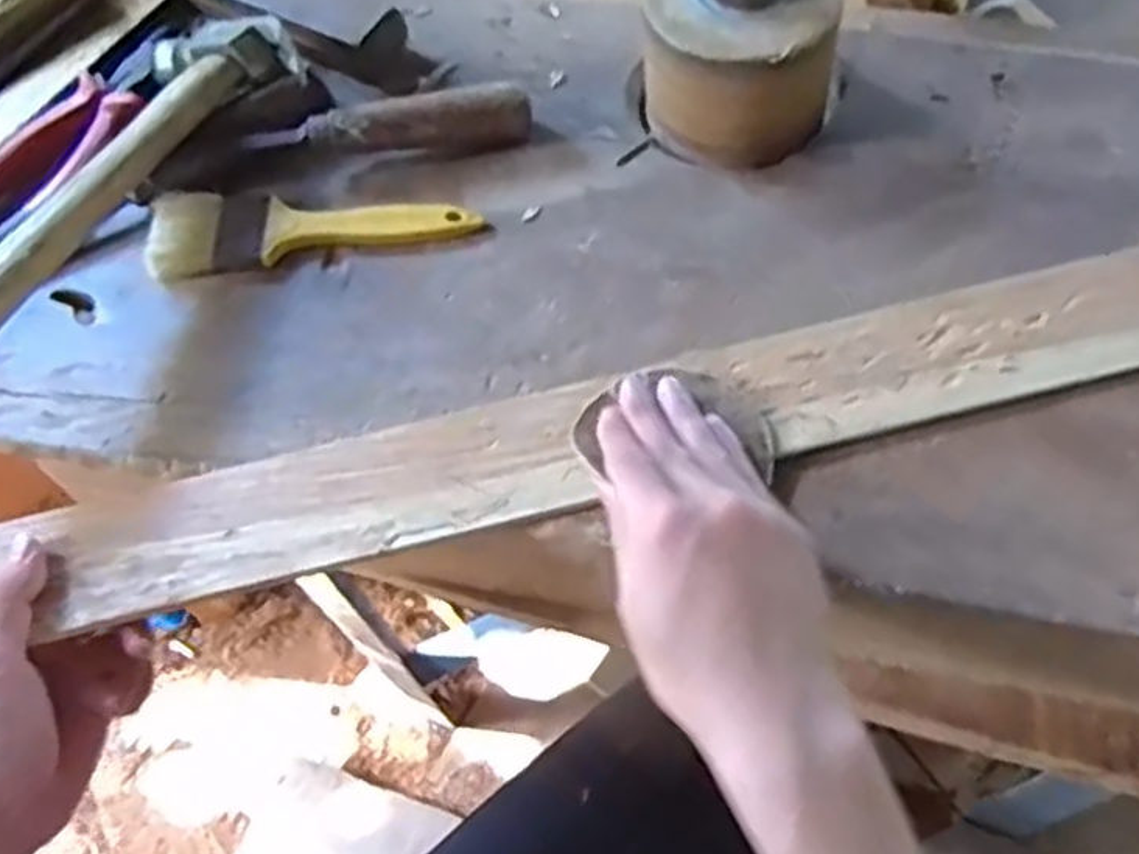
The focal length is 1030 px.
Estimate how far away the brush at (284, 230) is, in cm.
56.3
